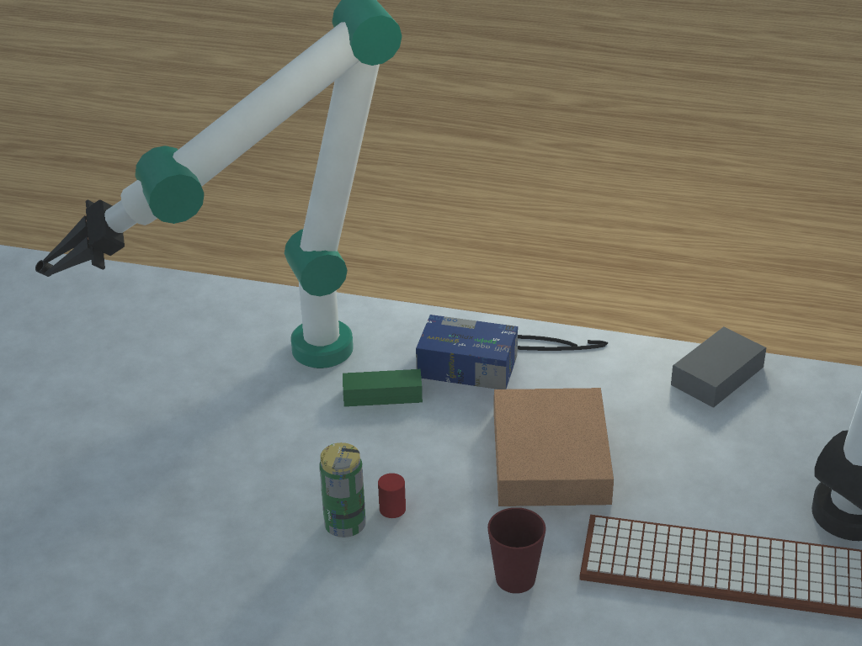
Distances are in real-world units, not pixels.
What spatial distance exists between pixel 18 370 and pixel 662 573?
119.3 cm

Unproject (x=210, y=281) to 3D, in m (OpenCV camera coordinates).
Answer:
(-0.421, -0.079, 2.852)

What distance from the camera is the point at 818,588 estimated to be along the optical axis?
2.178m

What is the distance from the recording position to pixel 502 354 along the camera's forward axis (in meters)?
2.550

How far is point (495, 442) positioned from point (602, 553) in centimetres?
30.2

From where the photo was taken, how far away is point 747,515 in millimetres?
2324

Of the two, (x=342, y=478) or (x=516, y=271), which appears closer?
(x=342, y=478)

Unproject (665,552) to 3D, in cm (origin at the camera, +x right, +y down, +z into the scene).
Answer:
(35.1, 34.4, 224.2)

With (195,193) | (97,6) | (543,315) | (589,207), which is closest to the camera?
(195,193)

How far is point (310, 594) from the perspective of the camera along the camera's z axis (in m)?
2.211

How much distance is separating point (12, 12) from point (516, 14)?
5.791 feet

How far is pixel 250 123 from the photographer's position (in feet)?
7.393

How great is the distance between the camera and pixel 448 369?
2.579m

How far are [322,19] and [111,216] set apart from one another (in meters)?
3.012

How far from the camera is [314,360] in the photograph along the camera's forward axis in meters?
2.620

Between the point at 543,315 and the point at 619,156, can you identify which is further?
the point at 619,156

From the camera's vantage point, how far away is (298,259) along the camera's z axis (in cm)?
252.4
